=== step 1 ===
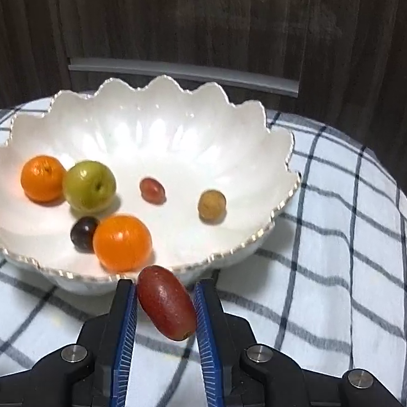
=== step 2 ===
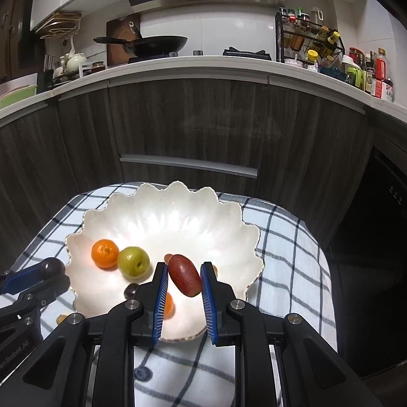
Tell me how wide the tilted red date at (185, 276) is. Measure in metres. 0.017
